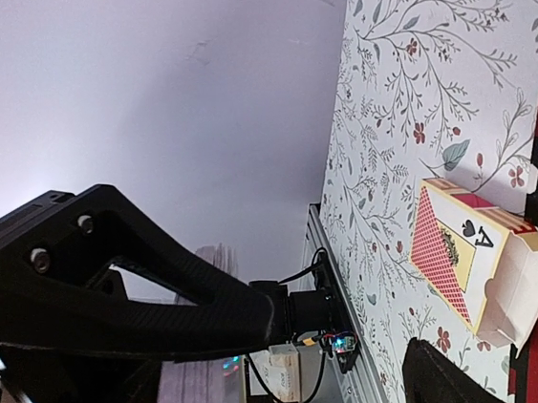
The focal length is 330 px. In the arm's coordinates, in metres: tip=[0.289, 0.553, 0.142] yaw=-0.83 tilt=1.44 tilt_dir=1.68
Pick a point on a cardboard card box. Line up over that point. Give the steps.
Cardboard card box: at (491, 264)
Going straight down, the gripper lands at: (294, 362)
Gap right in the picture ≈ -0.024 m (as if seen from straight overhead; perspective puts the point's pixel right of the landing spot)
Gap up in the picture ≈ 0.024 m
Picture right, in the arm's axes = (cos(yaw), sin(yaw)) = (cos(-0.83), sin(-0.83)) = (0.675, -0.738)
Picture up, in the arm's axes = (-sin(yaw), cos(yaw)) = (0.738, 0.675)
Move = gap right × picture right + gap up × picture up = -0.024 × (0.675, -0.738) + 0.024 × (0.738, 0.675) = (0.002, 0.034) m
Goal = tip + move = (0.289, 0.553) + (0.002, 0.034) = (0.291, 0.587) m
Length of the move = √(0.002² + 0.034²) = 0.034 m
Lined up before moving (within 0.02 m)? 0.034 ≥ 0.02, so no
